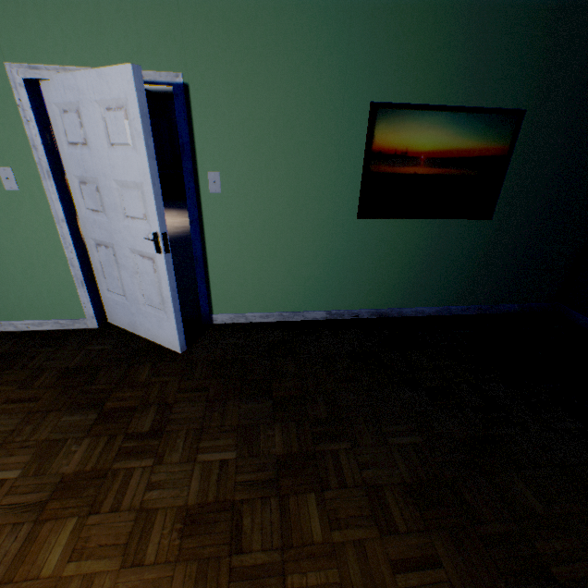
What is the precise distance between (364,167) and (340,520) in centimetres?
268

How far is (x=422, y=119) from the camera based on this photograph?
104 inches

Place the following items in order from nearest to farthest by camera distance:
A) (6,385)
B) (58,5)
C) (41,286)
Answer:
1. (58,5)
2. (6,385)
3. (41,286)

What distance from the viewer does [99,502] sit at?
1.61 meters

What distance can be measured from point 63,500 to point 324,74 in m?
3.38

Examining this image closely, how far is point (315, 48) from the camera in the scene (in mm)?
2327

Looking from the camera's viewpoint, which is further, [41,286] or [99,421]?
[41,286]

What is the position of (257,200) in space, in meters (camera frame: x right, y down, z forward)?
(-0.34, -0.89, 2.78)

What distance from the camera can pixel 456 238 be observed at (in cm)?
319

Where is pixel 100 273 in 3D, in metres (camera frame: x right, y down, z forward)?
(-1.93, -0.21, 2.95)

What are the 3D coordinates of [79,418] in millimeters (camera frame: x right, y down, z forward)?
(-1526, 881, 2104)

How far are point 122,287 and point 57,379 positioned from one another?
3.05 feet

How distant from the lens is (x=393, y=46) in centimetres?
238

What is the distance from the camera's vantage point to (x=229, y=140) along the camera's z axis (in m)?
2.54

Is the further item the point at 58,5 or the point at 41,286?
the point at 41,286

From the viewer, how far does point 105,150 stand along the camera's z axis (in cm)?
223

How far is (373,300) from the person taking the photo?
3408 millimetres

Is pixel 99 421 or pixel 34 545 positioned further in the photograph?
pixel 99 421

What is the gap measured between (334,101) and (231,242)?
1.54m

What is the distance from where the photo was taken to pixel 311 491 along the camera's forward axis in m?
1.69

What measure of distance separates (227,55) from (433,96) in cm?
175

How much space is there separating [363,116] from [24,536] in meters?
3.54

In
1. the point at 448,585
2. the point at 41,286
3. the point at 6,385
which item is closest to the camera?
the point at 448,585
